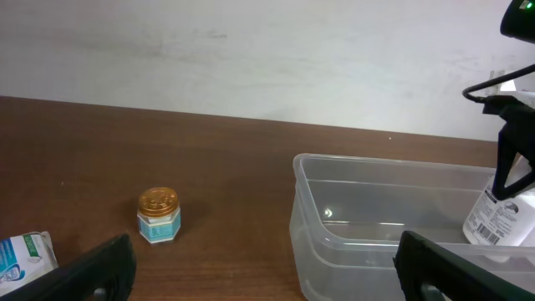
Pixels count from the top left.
- Going sideways from the right border of the picture to the white bottle at (x=498, y=225), would the path cross the jar's horizontal position?
(a) no
(b) yes
- a
- If I rotate the picture 270 degrees clockwise, is the gripper above or below the jar?
(a) below
(b) above
- b
- Looking through the wrist camera, on which side of the gripper would you not find the white bottle at (x=498, y=225): right or left?
(a) right
(b) left
- b
